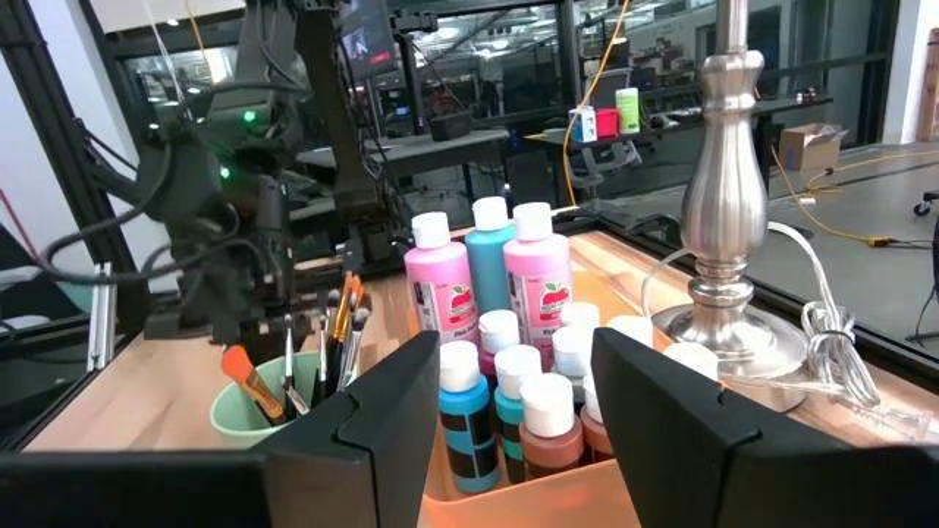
1. To avoid crossing, the arm entering from the image's right edge should take which object, the teal bottle at column 493, row 232 or the cup at column 239, row 412?
The teal bottle.
2. Which direction, left or right in the image, do you nudge the cup at column 239, row 412 to move it nearer the teal bottle at column 493, row 232?
Right.
3. If a scanner read this picture from top to bottom, which of the teal bottle at column 493, row 232 or the cup at column 239, row 412 would get scanned first?
The teal bottle.
